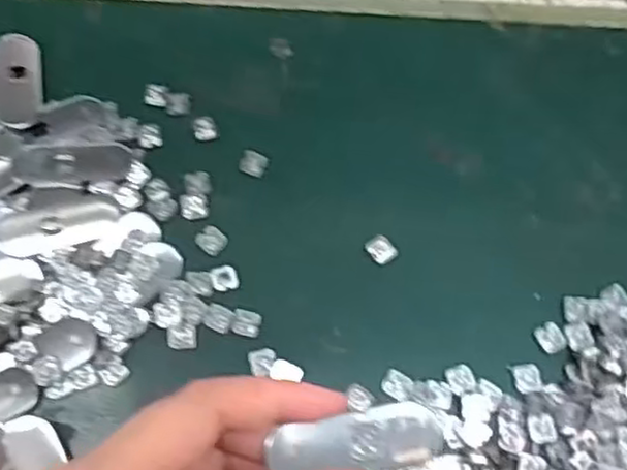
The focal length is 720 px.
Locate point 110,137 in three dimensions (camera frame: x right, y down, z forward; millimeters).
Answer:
(-90, -43, 314)

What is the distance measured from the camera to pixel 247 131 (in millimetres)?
322

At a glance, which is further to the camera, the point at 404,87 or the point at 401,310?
the point at 404,87

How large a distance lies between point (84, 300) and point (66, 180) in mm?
54

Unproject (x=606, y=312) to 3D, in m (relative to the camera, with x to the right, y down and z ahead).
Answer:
(0.119, 0.032, 0.305)

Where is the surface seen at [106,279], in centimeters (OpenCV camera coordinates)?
(-8.5, 1.8, 29.1)

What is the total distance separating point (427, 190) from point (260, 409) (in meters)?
0.151

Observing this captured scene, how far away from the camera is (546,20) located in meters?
0.353

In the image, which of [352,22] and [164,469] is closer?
[164,469]

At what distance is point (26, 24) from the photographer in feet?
1.099

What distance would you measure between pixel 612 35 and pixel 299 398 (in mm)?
248

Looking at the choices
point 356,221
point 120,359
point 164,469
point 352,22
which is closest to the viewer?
point 164,469

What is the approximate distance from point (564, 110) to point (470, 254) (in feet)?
0.269

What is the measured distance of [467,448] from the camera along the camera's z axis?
0.920 feet

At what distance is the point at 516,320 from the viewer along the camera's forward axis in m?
0.305

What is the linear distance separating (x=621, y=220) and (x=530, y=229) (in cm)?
3.9

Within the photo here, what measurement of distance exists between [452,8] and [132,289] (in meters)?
0.200

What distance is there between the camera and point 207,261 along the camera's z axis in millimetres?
300

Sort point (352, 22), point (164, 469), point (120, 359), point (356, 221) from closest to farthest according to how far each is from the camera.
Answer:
point (164, 469), point (120, 359), point (356, 221), point (352, 22)

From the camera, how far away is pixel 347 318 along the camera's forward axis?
299mm

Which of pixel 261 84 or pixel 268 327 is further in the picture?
pixel 261 84

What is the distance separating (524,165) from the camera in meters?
0.327

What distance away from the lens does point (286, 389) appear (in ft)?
0.678
